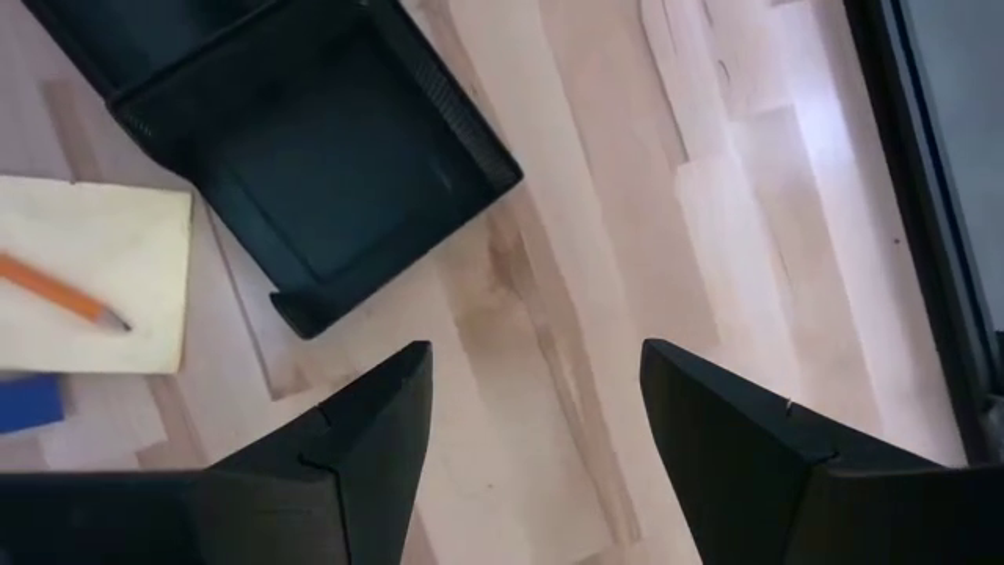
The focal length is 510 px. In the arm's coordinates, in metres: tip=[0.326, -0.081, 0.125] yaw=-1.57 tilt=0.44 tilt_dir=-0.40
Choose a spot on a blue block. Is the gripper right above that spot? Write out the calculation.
Blue block: at (29, 394)
Going straight down, the gripper lands at: (470, 330)
Offset right in the picture ≈ -0.177 m
Offset up in the picture ≈ -0.024 m
Picture right, in the arm's axes = (cos(yaw), sin(yaw)) = (cos(-1.57), sin(-1.57)) = (0.001, -1.000)
Picture up, in the arm's axes = (-sin(yaw), cos(yaw)) = (1.000, 0.001)
Move = offset right × picture right + offset up × picture up = -0.177 × (0.001, -1.000) + (-0.024) × (1.000, 0.001) = (-0.024, 0.177) m
Target = tip + move = (0.326, -0.081) + (-0.024, 0.177) = (0.302, 0.096) m
Length of the move = √((-0.024)² + 0.177²) = 0.179 m
Lined up (within 0.02 m)? 0.179 ≥ 0.02, so no
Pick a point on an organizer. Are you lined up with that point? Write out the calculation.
Organizer: at (291, 99)
Going straight down, the gripper lands at: (470, 330)
Offset right in the picture ≈ -0.082 m
Offset up in the picture ≈ 0.103 m
Picture right, in the arm's axes = (cos(yaw), sin(yaw)) = (cos(-1.57), sin(-1.57)) = (0.001, -1.000)
Picture up, in the arm's axes = (-sin(yaw), cos(yaw)) = (1.000, 0.001)
Move = offset right × picture right + offset up × picture up = -0.082 × (0.001, -1.000) + 0.103 × (1.000, 0.001) = (0.103, 0.082) m
Target = tip + move = (0.326, -0.081) + (0.103, 0.082) = (0.429, 0.001) m
Length of the move = √(0.103² + 0.082²) = 0.132 m
Lined up (within 0.02 m)? 0.132 ≥ 0.02, so no
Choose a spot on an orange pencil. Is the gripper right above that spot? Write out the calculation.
Orange pencil: at (105, 316)
Going straight down, the gripper lands at: (470, 330)
Offset right in the picture ≈ -0.151 m
Offset up in the picture ≈ 0.007 m
Picture right, in the arm's axes = (cos(yaw), sin(yaw)) = (cos(-1.57), sin(-1.57)) = (0.001, -1.000)
Picture up, in the arm's axes = (-sin(yaw), cos(yaw)) = (1.000, 0.001)
Move = offset right × picture right + offset up × picture up = -0.151 × (0.001, -1.000) + 0.007 × (1.000, 0.001) = (0.007, 0.151) m
Target = tip + move = (0.326, -0.081) + (0.007, 0.151) = (0.333, 0.070) m
Length of the move = √(0.007² + 0.151²) = 0.151 m
Lined up (within 0.02 m)? 0.151 ≥ 0.02, so no
